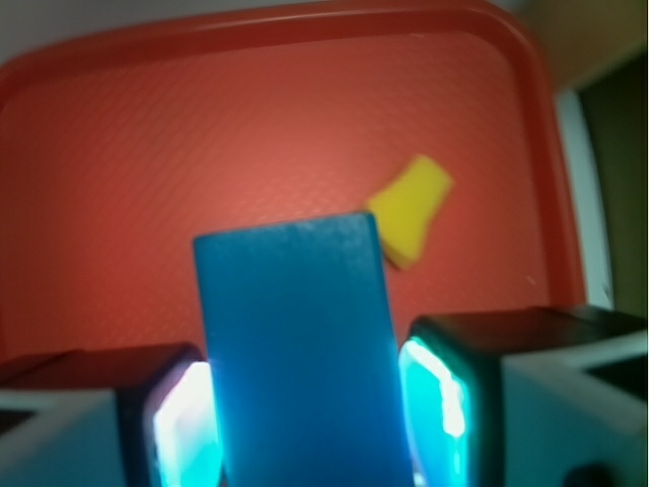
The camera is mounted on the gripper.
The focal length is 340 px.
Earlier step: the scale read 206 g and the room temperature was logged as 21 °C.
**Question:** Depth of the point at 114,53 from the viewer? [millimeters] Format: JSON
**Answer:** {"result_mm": 200}

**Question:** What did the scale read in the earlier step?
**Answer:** The scale read 206 g.

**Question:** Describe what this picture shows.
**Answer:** A gripper's two fingers are on either side of a blue block above a red tray, with a small yellow piece lying in the tray.

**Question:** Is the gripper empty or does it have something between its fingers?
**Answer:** It has something between its fingers.

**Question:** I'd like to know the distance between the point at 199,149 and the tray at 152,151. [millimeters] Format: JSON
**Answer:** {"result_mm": 29}

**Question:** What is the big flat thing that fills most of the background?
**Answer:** A red tray

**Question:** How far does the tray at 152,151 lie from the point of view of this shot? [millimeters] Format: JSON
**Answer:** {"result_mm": 202}

